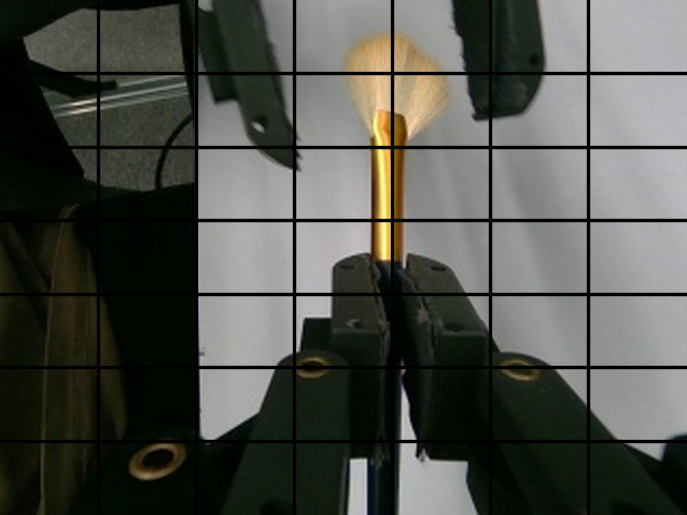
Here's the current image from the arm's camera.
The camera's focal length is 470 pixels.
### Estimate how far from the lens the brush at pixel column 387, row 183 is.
92 millimetres

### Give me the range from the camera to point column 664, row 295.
208 millimetres

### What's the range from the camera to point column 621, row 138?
245 millimetres

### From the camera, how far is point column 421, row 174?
247 millimetres

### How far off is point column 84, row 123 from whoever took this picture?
1061 millimetres

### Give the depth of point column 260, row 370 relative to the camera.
210 millimetres

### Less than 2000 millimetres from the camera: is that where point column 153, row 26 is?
yes

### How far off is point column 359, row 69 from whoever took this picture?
95 millimetres

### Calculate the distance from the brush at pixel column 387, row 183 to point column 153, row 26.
1305 millimetres

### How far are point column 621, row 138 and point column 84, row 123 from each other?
1129 millimetres

